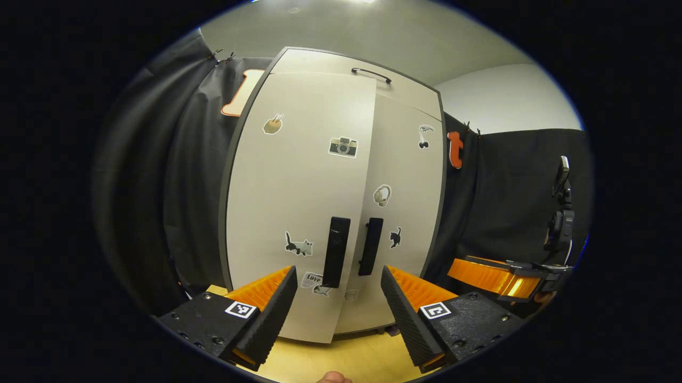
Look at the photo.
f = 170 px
Prompt: Tell me the distance from the viewpoint to the spot at (307,67). Answer in mm.
Response: Roughly 307 mm.

Prompt: Work out whether the spot at (461,134) or the spot at (255,230) is the more distant one.
Response: The spot at (461,134).

Prompt: What's the z-distance of the spot at (196,182) from the camera? Answer in mm.
Response: Roughly 510 mm.

Prompt: Judge whether the spot at (356,198) lies more than 100 mm away from the camera. Write 1 for yes and 0 for no.
Response: 1

Prompt: What's the distance from my viewpoint to the spot at (366,147)? Answer in mm.
Response: Roughly 254 mm.

Prompt: From where this photo was taken, how far away is the spot at (289,119)? Answer in mm.
Response: Roughly 243 mm.

